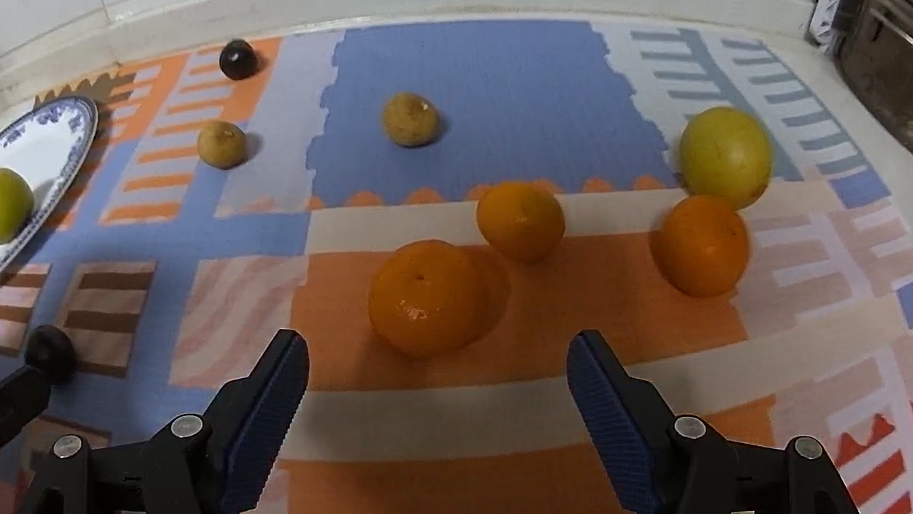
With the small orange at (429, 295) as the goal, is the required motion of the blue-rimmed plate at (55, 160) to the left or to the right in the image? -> right
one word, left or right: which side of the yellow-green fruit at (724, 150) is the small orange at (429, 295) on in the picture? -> left
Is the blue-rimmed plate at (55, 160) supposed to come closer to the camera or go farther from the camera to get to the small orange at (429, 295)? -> closer
